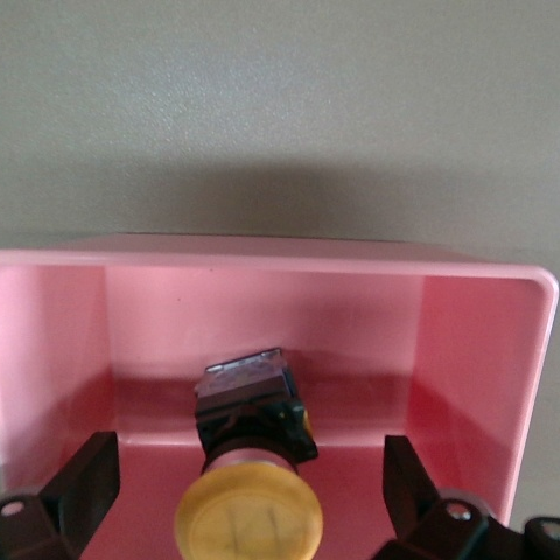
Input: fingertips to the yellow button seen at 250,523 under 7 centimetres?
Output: Yes.
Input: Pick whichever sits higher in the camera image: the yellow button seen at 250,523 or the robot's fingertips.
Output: The robot's fingertips.
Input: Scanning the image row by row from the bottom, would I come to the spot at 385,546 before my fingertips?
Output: Yes.
